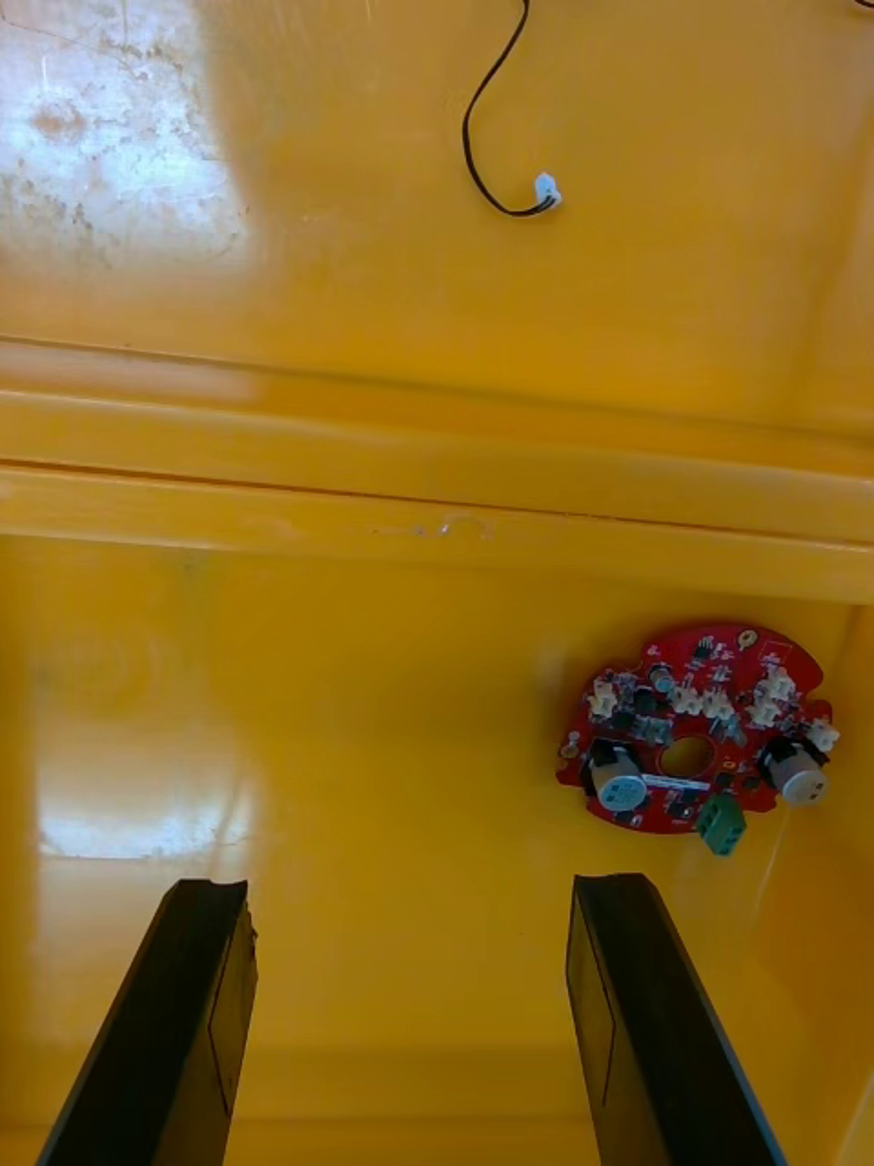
[request] Does the red circuit board at (756, 678) come before or after the image centre in a left-to-right scan? Format: JSON
[reply] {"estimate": "after"}
[request] If you read the photo like a line of English text, does the green connector come after or before the middle? Format: JSON
[reply] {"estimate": "after"}
